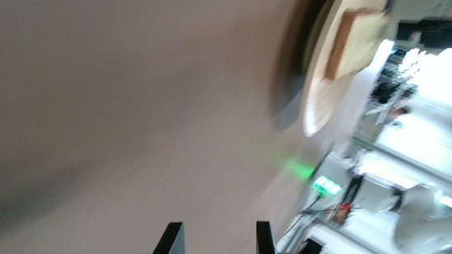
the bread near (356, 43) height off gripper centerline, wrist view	0.144 m up
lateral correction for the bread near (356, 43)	0.174 m to the right
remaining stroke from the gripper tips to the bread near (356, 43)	0.296 m
